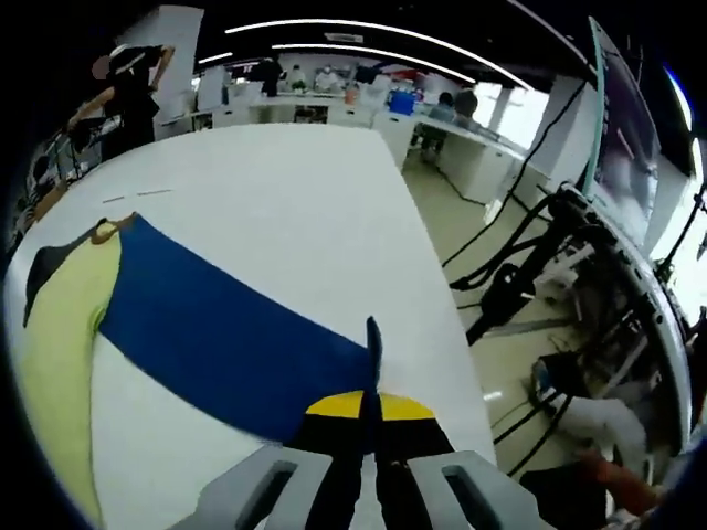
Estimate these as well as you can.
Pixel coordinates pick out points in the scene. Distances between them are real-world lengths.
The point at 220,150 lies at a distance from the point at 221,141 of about 11 centimetres.
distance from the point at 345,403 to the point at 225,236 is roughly 24 centimetres
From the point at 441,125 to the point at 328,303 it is 254 centimetres.
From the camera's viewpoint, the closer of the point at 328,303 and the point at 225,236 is the point at 328,303.
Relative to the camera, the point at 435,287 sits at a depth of 24 centimetres.
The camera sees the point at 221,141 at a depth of 51 centimetres.
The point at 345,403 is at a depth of 9 centimetres.
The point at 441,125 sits 194 centimetres from the camera.
